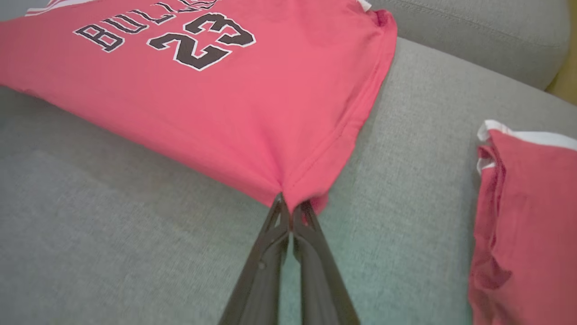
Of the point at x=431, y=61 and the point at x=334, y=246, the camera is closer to the point at x=334, y=246.
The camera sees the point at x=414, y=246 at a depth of 15.7 cm.
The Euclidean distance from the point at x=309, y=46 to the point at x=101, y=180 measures 21.6 cm.
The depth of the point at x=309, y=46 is 21.0 cm.
